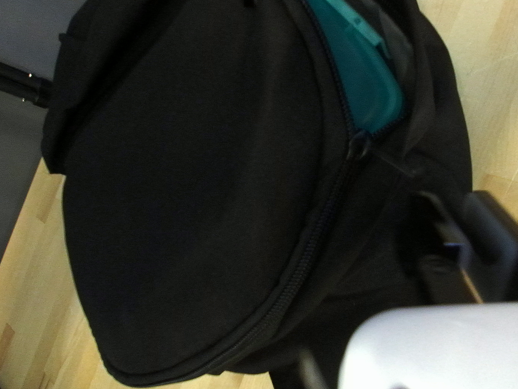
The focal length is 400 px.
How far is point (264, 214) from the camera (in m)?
0.183
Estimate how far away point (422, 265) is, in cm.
11.8
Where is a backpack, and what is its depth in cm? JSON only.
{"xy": [238, 195], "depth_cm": 19.1}
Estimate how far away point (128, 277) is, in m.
0.242
